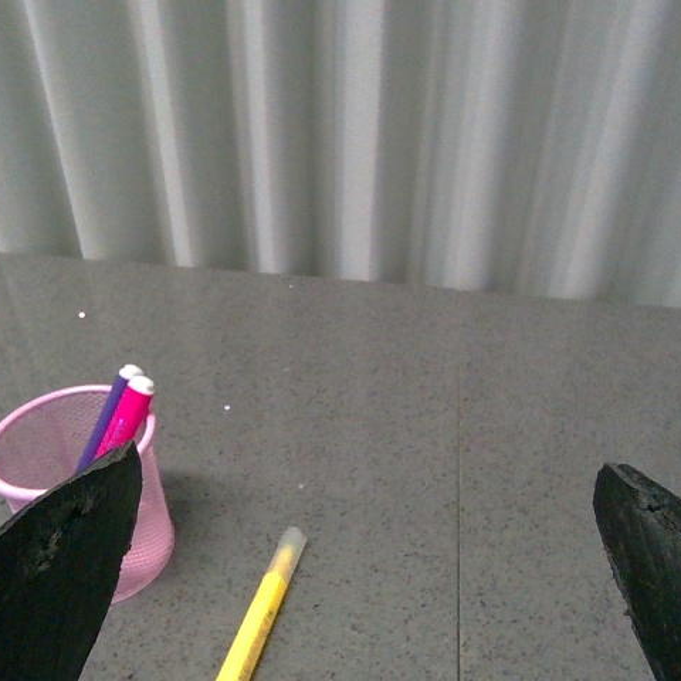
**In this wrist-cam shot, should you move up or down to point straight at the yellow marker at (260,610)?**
down

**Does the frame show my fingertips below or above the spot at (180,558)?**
above

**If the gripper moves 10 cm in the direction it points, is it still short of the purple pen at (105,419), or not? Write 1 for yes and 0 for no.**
1

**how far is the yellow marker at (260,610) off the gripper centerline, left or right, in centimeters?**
left by 4.3 cm

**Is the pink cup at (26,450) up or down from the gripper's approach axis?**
down

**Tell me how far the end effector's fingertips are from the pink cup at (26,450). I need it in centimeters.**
roughly 29.1 cm

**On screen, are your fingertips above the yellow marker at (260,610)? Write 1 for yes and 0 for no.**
1

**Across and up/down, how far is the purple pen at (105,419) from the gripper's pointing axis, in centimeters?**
left by 13.2 cm and down by 12.5 cm

